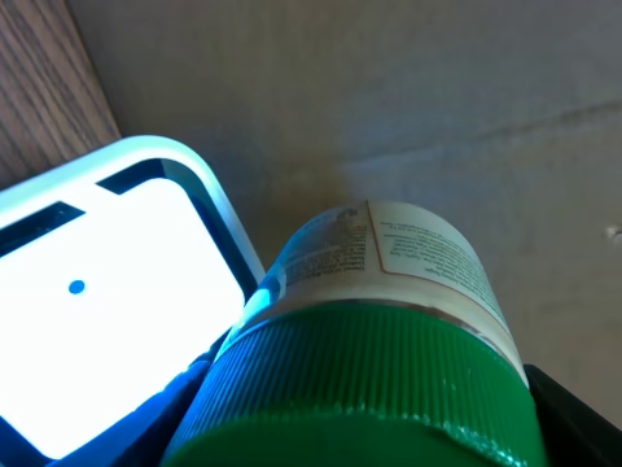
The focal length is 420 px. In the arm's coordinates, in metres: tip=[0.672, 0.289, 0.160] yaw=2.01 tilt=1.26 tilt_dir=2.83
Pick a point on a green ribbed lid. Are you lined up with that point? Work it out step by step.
Green ribbed lid: at (357, 383)
Spot straight below the gripper: (124, 381)
Error right in the picture ~ -0.034 m (as if seen from straight overhead; perspective puts the point's pixel right of the landing spot)
Error up in the picture ~ 0.001 m
Picture right, in the arm's axes = (cos(yaw), sin(yaw)) = (cos(2.01), sin(2.01)) = (-0.425, 0.905)
Picture up, in the arm's axes = (-sin(yaw), cos(yaw)) = (-0.905, -0.425)
Move = error right * picture right + error up * picture up = -0.034 * (-0.425, 0.905) + 0.001 * (-0.905, -0.425) = (0.014, -0.031) m
Goal = tip + move = (0.672, 0.289) + (0.014, -0.031) = (0.686, 0.258) m
Length of the move = sqrt(0.014**2 + (-0.031)**2) = 0.034 m
Lined up (within 0.02 m)? 0.034 >= 0.02, so no
